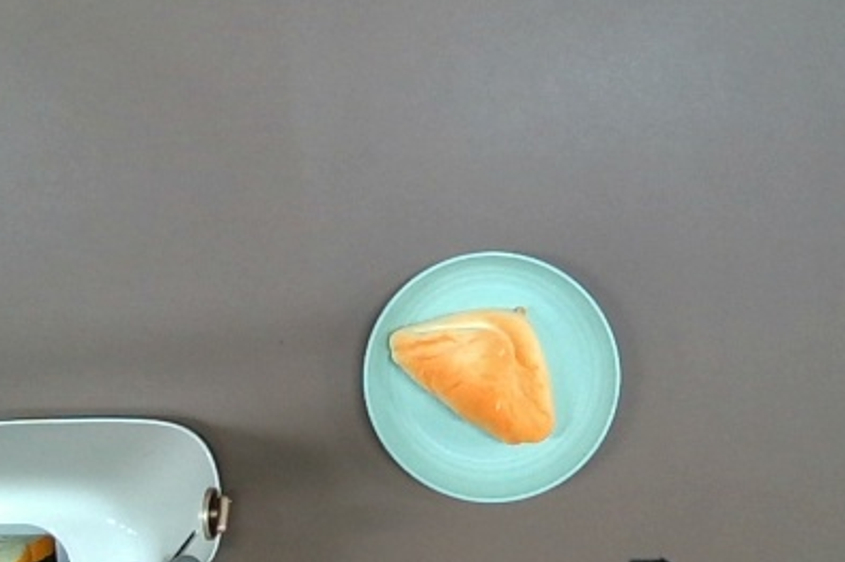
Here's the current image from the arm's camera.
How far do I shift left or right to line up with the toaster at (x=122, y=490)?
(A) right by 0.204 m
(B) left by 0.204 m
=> B
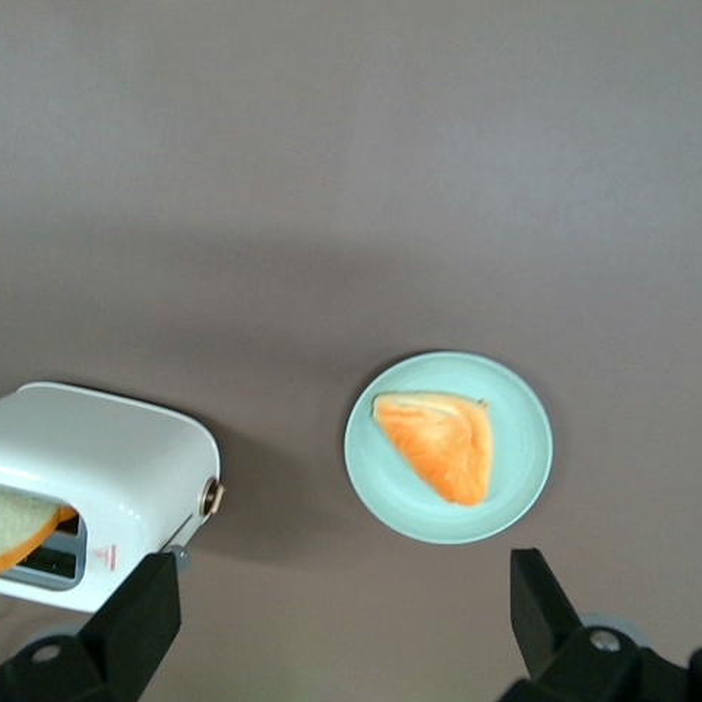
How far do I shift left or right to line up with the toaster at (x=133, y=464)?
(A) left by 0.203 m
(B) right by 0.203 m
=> A
